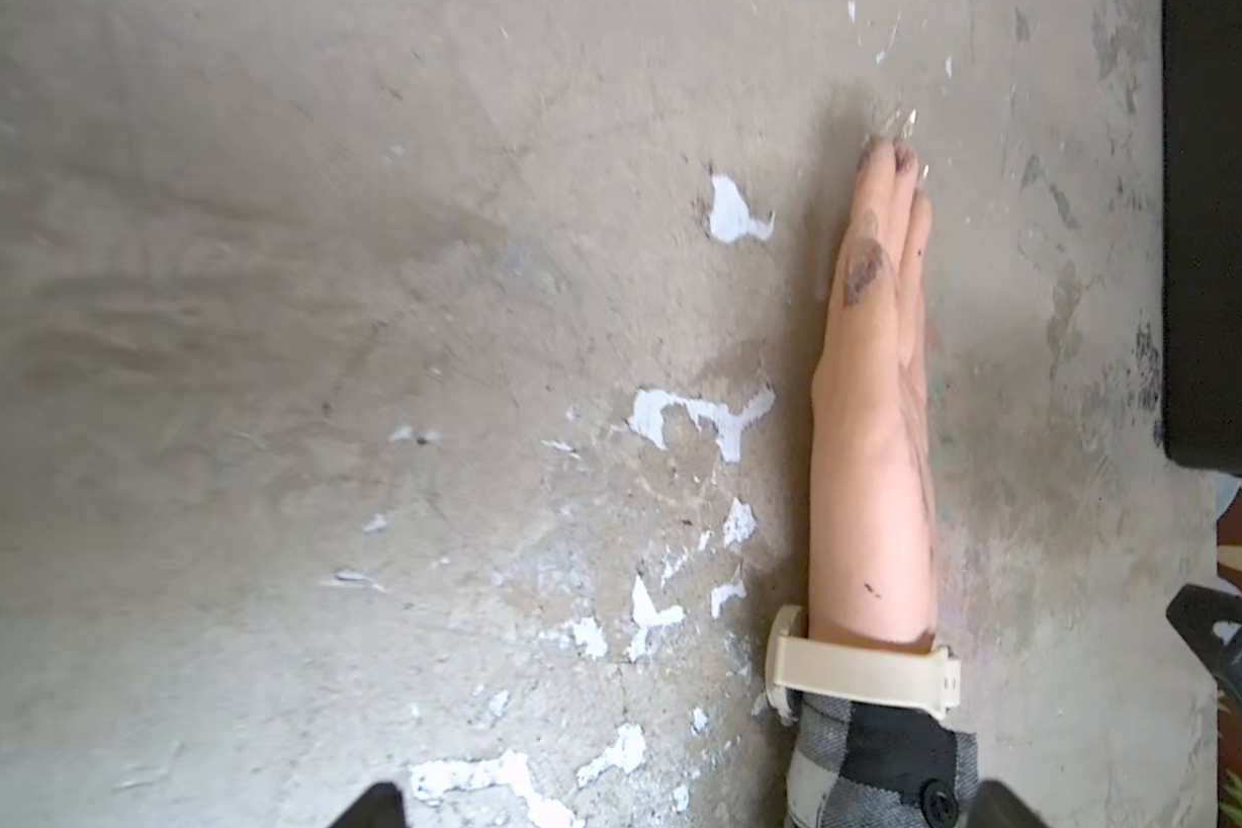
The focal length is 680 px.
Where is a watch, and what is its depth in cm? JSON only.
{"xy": [859, 673], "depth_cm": 20.4}
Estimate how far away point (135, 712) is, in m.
0.131
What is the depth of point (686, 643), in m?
0.216
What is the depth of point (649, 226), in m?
0.209
